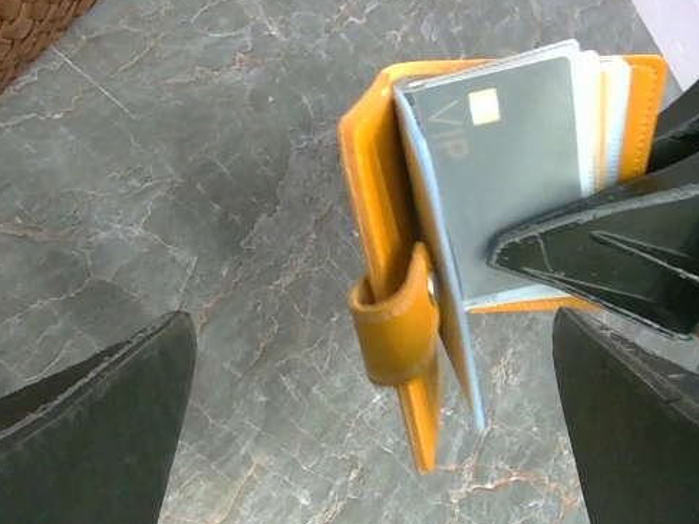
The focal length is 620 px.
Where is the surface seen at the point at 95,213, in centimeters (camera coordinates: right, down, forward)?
(-9.2, -1.8, 23.0)

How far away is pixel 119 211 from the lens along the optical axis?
0.773 feet

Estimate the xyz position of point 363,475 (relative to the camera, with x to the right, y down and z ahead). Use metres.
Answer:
(0.006, 0.089, 0.262)

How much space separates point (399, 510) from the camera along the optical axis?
0.266m

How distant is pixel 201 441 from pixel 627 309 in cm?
16.1

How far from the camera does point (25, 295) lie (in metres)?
0.209

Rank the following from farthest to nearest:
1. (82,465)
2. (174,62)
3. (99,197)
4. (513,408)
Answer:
(513,408) > (174,62) > (99,197) > (82,465)

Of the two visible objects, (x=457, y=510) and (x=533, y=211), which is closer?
(x=533, y=211)

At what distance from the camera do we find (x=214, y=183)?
0.859 ft

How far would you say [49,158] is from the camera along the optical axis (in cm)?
22.7

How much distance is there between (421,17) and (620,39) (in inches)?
10.38

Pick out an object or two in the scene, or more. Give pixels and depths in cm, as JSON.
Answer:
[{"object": "silver VIP card", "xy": [494, 145], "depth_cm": 19.4}]

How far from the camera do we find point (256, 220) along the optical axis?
0.269 m

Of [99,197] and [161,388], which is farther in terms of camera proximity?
[99,197]

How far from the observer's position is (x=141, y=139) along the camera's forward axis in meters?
0.249

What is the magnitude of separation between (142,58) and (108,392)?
0.638 feet

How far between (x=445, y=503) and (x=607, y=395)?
0.190m

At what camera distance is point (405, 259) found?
154mm
